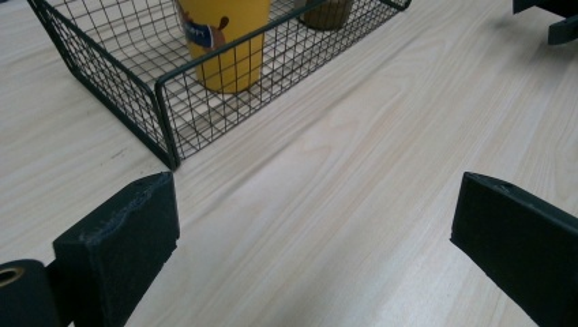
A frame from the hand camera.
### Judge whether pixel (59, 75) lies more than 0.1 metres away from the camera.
yes

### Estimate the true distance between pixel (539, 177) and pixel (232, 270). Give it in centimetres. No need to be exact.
26 centimetres

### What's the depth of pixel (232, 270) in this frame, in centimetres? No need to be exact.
18 centimetres

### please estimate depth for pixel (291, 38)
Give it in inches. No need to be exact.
13 inches

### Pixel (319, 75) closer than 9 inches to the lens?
no

